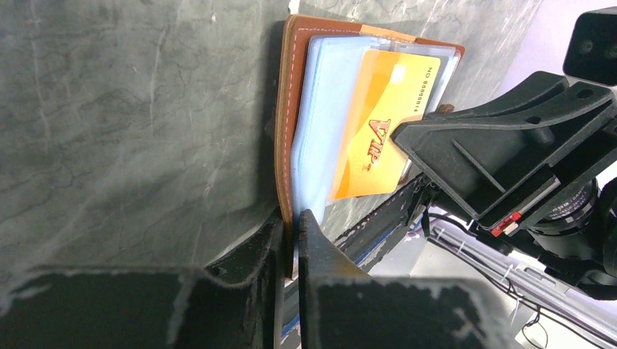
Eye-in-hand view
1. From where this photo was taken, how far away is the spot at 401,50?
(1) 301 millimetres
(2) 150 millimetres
2
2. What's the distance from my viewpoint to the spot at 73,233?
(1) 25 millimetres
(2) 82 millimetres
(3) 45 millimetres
2
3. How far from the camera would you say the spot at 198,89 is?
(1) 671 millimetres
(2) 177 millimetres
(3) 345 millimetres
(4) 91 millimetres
4
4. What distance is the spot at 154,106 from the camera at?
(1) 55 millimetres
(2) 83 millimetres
2
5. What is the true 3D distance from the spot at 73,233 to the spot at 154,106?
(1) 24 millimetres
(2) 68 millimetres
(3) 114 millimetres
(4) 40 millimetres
4
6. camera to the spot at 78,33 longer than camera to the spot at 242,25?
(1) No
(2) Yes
1
